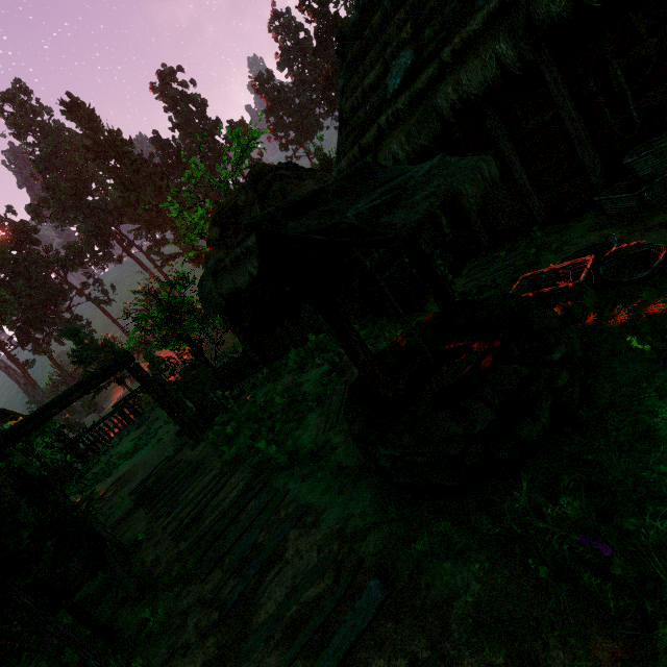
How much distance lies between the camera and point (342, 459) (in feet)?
15.5

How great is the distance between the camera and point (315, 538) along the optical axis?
381 centimetres

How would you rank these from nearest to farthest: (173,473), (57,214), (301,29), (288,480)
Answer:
(288,480)
(173,473)
(301,29)
(57,214)

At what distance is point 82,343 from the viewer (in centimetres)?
2862

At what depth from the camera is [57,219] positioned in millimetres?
52500

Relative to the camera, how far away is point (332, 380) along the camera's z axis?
24.7 ft

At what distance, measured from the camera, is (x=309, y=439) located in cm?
584

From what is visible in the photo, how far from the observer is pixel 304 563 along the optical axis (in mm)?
3592

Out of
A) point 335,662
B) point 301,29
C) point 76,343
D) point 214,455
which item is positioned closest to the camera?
point 335,662

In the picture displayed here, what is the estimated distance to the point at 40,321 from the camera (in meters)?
43.2

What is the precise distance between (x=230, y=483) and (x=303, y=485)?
2.34 metres

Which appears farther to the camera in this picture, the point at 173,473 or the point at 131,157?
the point at 131,157

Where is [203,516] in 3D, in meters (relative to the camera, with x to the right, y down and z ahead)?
(-2.33, 3.28, 5.98)

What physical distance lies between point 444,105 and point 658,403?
694 centimetres

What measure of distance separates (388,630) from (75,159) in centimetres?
6674

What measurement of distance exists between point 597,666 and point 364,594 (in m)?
1.67

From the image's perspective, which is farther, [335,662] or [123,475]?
[123,475]

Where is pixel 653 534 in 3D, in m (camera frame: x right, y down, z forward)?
(1.82, 1.14, 1.90)

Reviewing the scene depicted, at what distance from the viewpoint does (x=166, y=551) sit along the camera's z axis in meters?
5.67

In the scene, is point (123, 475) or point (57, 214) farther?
point (57, 214)

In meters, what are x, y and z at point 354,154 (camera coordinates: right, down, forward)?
(0.63, -5.25, 9.79)

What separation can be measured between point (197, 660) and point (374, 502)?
2.30 metres

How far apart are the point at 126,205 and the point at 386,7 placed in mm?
49634
